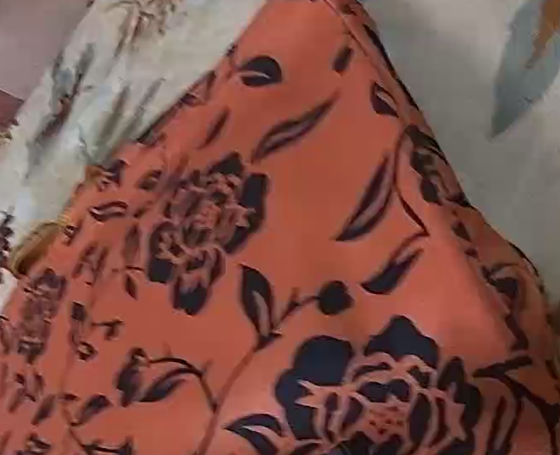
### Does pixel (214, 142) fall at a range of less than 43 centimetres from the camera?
yep

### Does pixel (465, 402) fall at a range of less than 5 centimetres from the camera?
nope

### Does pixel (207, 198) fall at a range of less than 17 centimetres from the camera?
nope

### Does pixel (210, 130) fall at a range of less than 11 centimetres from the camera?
nope

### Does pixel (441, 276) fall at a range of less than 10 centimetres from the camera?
nope

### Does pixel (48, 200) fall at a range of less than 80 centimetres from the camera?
yep

